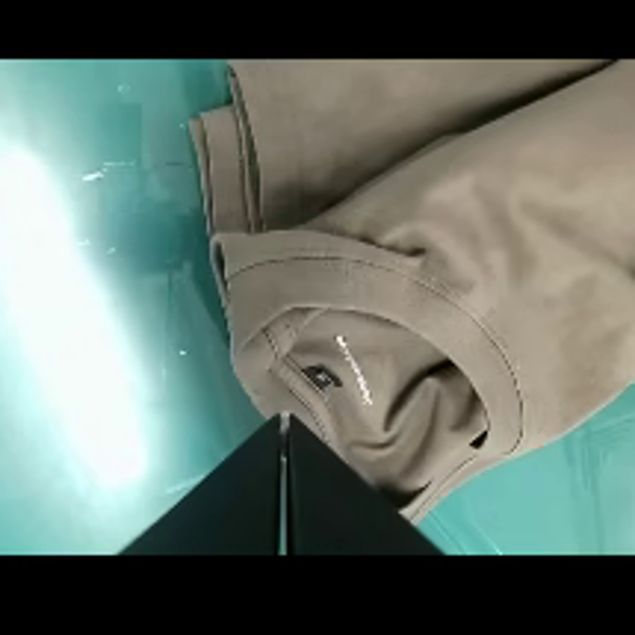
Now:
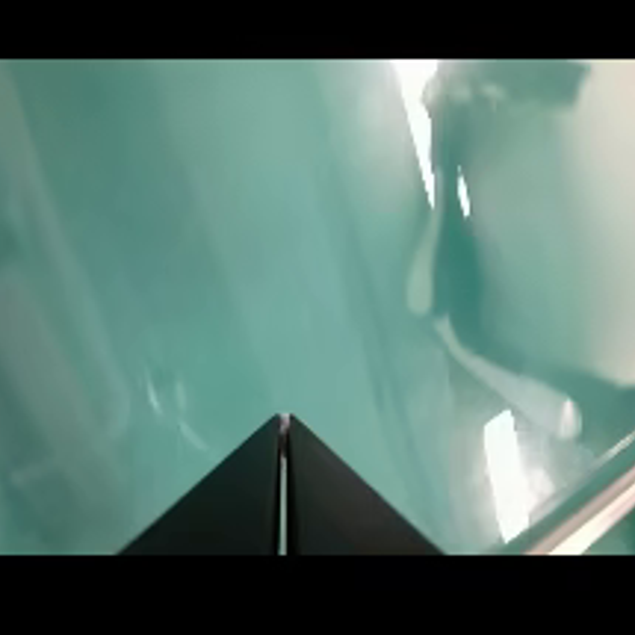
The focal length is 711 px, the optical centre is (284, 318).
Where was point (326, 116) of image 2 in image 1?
out of view
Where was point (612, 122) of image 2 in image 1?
out of view
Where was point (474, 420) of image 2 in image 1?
out of view
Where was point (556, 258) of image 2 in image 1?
out of view
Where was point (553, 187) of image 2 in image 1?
out of view
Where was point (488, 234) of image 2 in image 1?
out of view
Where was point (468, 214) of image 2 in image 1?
out of view
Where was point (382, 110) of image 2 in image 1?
out of view
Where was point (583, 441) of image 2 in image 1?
out of view
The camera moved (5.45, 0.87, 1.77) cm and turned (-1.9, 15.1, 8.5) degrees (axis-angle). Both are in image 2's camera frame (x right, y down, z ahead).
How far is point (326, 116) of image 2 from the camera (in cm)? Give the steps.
Same point in image 1: out of view, so can't triangulate
Depth ≈ 40.9 cm
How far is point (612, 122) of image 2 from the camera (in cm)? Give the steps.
Same point in image 1: out of view, so can't triangulate
Depth ≈ 51.8 cm
